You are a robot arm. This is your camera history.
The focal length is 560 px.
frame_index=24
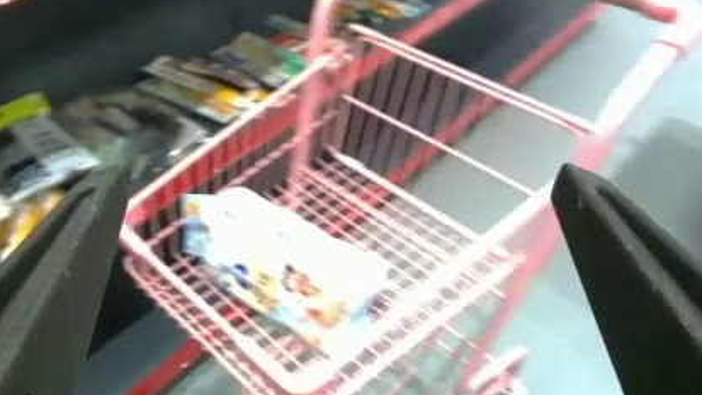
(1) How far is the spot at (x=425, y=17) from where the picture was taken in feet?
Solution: 4.5 feet
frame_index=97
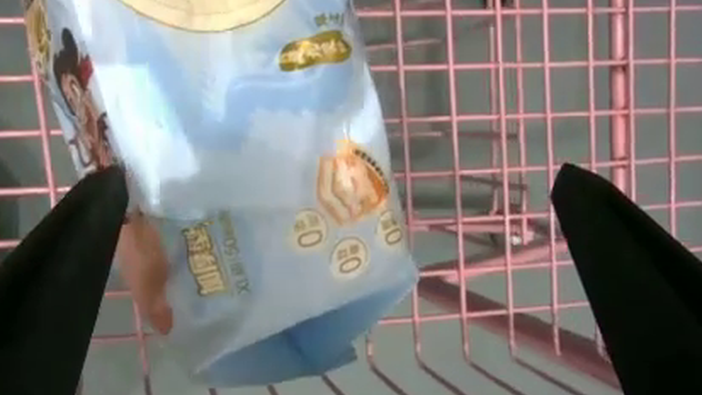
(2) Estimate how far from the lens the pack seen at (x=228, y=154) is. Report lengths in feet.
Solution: 0.5 feet
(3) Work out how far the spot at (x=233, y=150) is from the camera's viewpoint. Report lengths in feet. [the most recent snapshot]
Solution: 0.5 feet
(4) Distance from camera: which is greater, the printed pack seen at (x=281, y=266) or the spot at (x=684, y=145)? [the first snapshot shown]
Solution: The spot at (x=684, y=145)
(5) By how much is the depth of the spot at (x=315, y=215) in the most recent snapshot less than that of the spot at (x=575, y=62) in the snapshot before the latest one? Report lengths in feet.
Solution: 6.8 feet
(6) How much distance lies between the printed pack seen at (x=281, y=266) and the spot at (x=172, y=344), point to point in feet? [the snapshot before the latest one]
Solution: 2.2 feet
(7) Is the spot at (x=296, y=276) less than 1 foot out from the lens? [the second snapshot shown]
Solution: Yes
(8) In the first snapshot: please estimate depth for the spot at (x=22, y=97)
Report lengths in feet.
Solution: 3.0 feet
